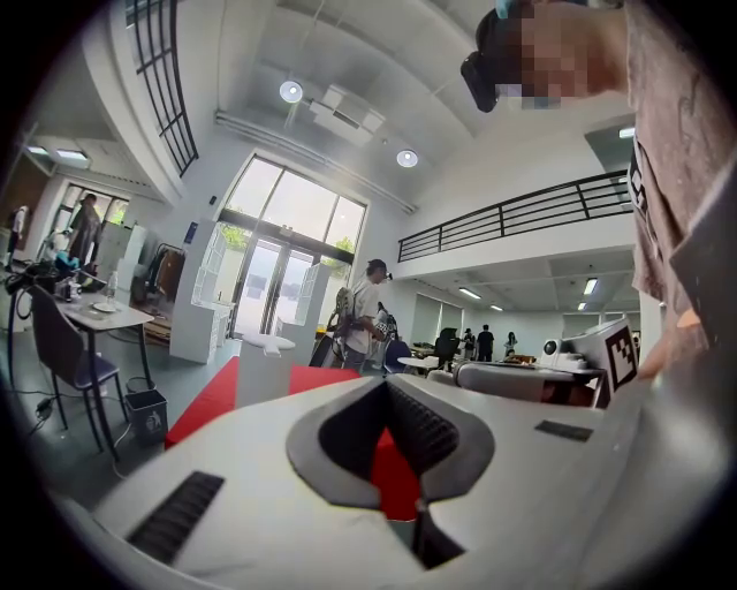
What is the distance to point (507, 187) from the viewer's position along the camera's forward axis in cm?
251.9

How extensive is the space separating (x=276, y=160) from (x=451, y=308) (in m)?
7.03

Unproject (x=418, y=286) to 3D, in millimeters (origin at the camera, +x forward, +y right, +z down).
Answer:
(5246, 1245, -127)

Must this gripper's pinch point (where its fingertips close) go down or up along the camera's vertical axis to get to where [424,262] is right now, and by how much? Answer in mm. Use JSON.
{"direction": "up", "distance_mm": 702}

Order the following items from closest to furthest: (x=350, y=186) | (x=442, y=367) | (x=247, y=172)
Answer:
(x=442, y=367) → (x=247, y=172) → (x=350, y=186)

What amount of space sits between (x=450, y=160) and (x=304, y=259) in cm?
439.4

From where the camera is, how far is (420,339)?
210.84 inches

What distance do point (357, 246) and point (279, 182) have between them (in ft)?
7.91

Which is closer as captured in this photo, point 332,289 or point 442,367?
point 442,367

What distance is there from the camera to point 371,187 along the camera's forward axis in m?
4.08

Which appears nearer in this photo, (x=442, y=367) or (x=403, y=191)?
(x=442, y=367)

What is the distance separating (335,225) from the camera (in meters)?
4.03

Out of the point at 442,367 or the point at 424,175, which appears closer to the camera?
the point at 442,367

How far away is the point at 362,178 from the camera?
3.82m

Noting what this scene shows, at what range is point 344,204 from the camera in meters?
4.18

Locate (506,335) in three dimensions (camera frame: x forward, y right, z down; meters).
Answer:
(5.054, 4.371, 1.558)

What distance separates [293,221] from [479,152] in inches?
181.36

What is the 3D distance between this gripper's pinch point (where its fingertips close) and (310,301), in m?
2.79

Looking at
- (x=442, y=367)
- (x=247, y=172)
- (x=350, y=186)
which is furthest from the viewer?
(x=350, y=186)

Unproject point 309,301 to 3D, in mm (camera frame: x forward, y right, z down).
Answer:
(2714, -1123, 177)

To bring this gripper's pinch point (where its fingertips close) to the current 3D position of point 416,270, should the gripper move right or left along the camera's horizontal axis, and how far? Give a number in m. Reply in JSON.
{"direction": "right", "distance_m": 0.894}

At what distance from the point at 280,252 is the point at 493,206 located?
433.1cm

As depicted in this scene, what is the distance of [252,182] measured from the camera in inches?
116.13

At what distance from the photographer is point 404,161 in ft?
11.02

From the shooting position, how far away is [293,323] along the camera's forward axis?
253.9 centimetres

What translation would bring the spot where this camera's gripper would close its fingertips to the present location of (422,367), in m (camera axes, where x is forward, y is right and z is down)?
(1.696, 0.480, 0.799)

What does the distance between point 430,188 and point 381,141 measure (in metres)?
1.79
